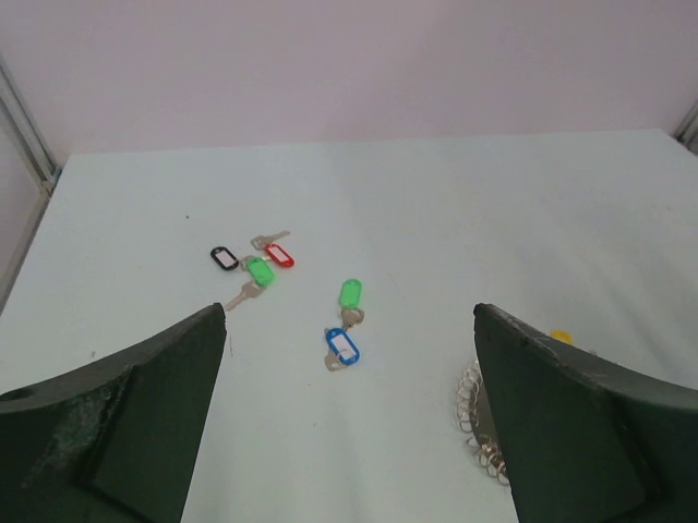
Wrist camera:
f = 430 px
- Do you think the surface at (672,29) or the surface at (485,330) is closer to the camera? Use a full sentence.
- Of the surface at (672,29) and the surface at (485,330), the camera is closer to the surface at (485,330).
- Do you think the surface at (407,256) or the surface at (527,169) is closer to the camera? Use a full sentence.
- Of the surface at (407,256) and the surface at (527,169), the camera is closer to the surface at (407,256).
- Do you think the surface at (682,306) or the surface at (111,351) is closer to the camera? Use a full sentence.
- Of the surface at (682,306) and the surface at (111,351), the camera is closer to the surface at (111,351).
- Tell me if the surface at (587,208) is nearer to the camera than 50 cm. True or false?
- False.
